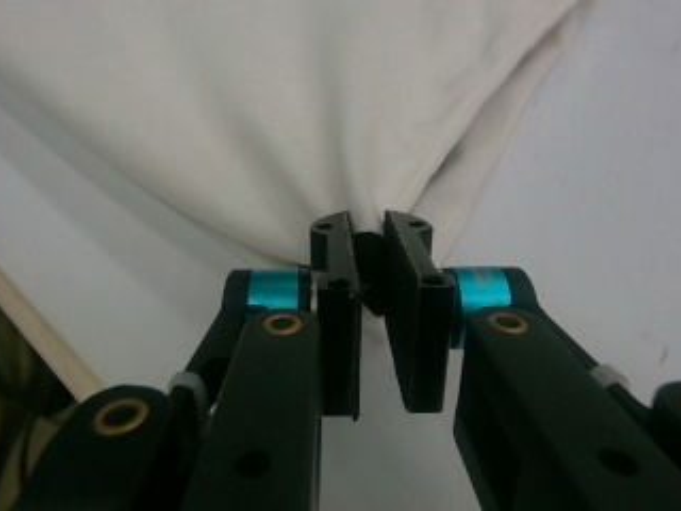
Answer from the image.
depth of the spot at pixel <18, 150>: 7.3 inches
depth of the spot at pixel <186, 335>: 5.3 inches
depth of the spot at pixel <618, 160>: 6.2 inches
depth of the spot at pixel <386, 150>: 6.4 inches
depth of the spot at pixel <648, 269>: 5.3 inches
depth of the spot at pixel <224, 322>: 3.1 inches
